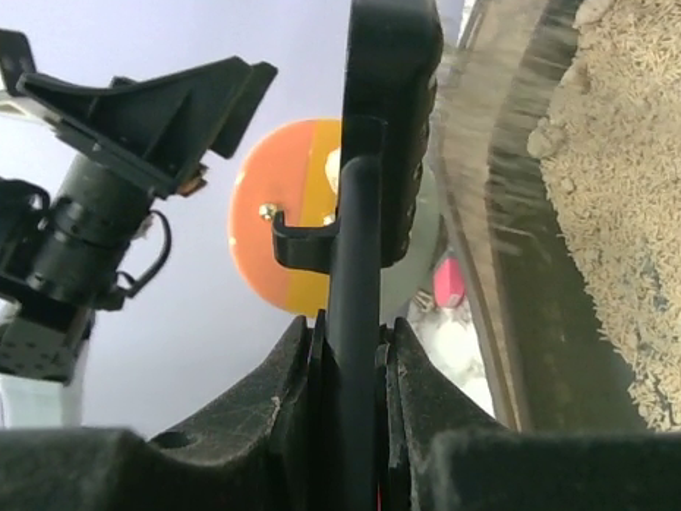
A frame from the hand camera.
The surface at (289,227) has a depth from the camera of 7 in.
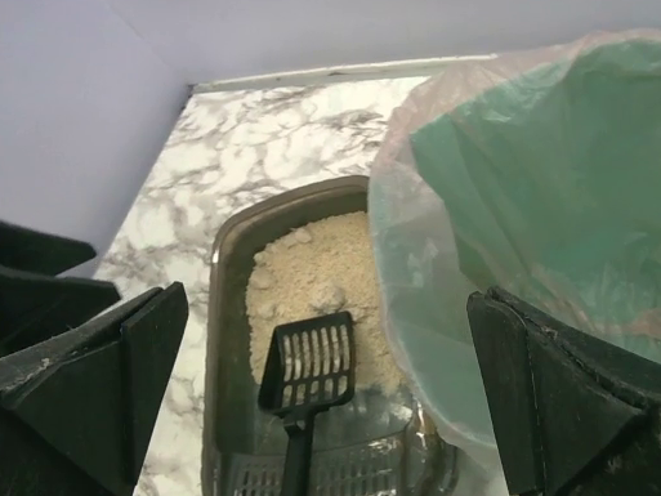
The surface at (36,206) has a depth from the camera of 32 in.
